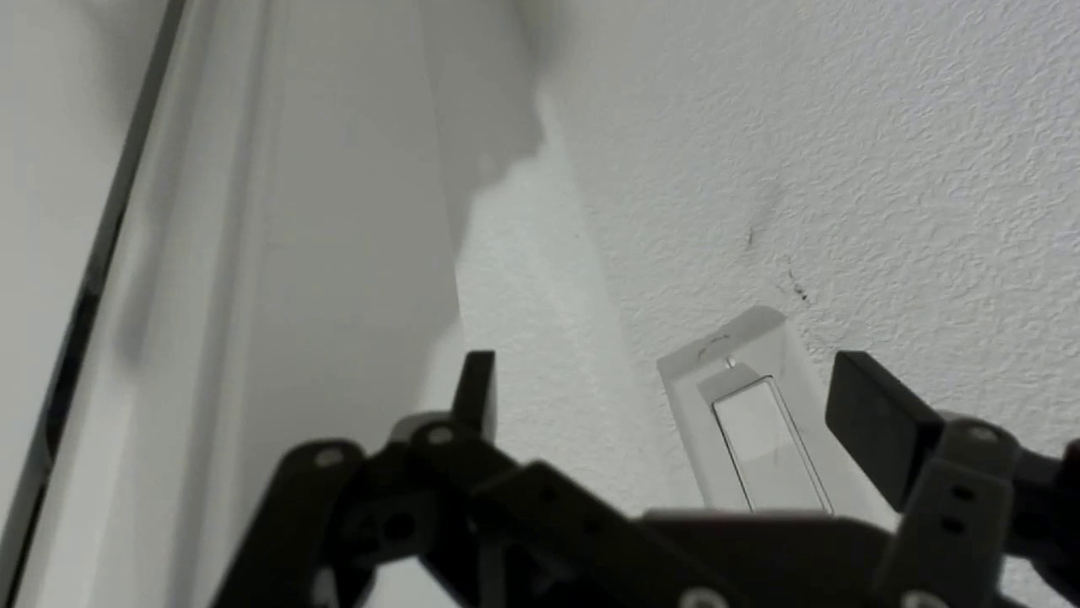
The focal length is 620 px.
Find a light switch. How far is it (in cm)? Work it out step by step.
Pixel: (774, 467)
Edge pixels: (737, 471), (800, 443)
Size in the image = sqrt((800 - 737)^2 + (471 - 443)^2) = 69 px
True size ≈ 3.2 cm
Distance = focal length * true size / size in the image = 620 * 3.2 / 69 = 28.8 cm
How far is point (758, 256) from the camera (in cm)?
32.5
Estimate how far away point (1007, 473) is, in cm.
10.3
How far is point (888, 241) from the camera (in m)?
0.283
